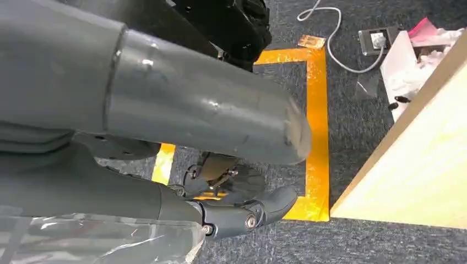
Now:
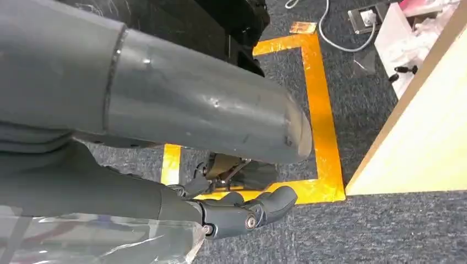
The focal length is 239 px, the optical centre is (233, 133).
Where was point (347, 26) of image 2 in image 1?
[355, 46]
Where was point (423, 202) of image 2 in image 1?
[405, 234]
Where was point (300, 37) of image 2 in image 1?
[307, 51]
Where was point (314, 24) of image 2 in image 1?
[323, 40]
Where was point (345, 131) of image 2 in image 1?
[338, 152]
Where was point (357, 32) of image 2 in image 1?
[364, 53]
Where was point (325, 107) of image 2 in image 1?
[322, 125]
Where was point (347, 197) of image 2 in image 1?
[330, 218]
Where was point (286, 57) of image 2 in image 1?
[290, 70]
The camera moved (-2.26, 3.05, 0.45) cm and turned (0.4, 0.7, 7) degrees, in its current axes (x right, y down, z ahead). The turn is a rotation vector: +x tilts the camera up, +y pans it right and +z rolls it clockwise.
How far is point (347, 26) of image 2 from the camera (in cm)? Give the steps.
Match in image 1: (355, 46)
Lens distortion: small
Corrected for the turn = (355, 46) rotated by (-0.4, -0.7, -7) degrees = (340, 34)
Shift in y = 34 - 26 = 8 px, too small to triangulate
Depth ~ 87.9 cm
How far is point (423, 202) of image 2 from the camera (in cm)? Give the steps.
Match in image 1: (405, 234)
Lens distortion: small
Corrected for the turn = (405, 234) rotated by (-0.4, -0.7, -7) degrees = (412, 214)
Shift in y = 214 - 202 = 12 px
Pixels from centre = 214 - 133 = 81 px
Depth = (focal length * move down - pixels from centre * move ahead) / shift = (239 * 3.05 - 81 * 0.45) / 12 = (728.95 - 36.45) / 12 = 692.5 / 12 = 57.7 cm
